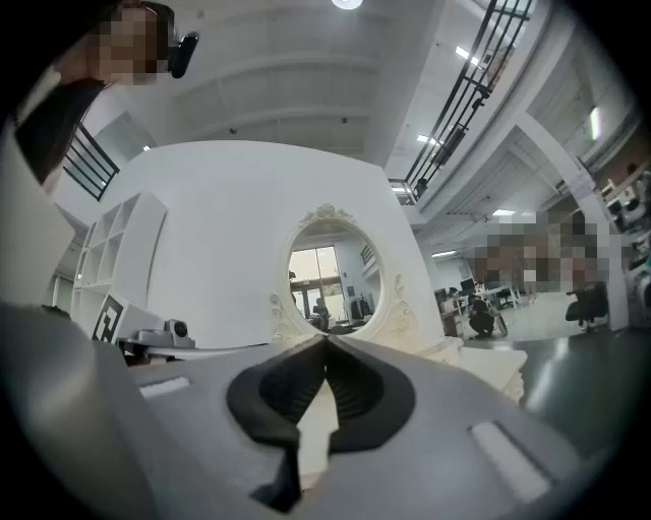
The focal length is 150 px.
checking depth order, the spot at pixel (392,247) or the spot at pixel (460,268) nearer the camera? spot at pixel (392,247)
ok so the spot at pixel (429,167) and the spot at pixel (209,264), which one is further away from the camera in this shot spot at pixel (429,167)
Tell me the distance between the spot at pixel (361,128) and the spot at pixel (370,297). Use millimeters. 5215
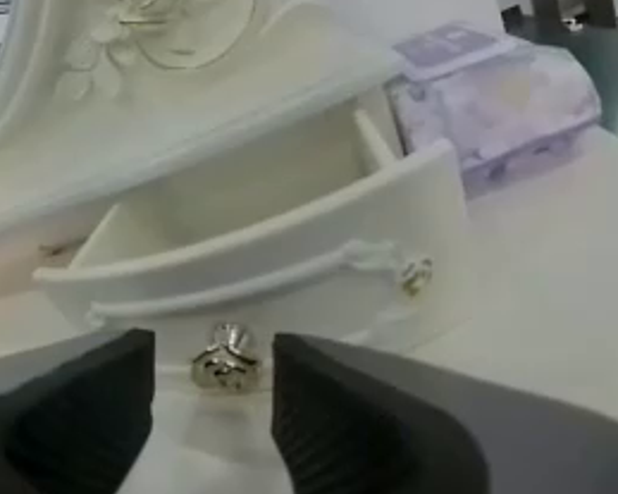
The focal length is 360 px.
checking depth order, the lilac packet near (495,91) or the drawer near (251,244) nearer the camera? drawer
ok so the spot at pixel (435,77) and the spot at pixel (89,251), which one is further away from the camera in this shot spot at pixel (435,77)
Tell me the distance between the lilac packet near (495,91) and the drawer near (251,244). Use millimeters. 155
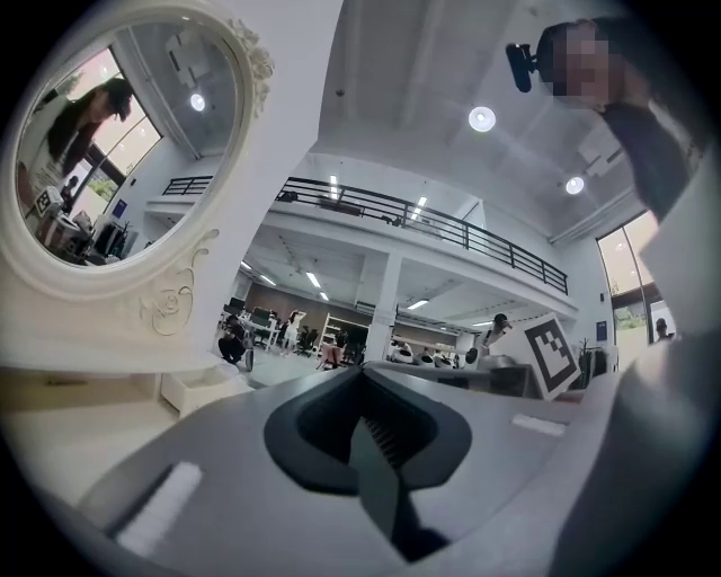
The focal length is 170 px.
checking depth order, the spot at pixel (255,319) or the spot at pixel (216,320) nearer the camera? spot at pixel (216,320)
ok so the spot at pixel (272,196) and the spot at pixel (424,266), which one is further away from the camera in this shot spot at pixel (424,266)
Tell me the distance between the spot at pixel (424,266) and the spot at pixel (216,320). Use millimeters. 2843
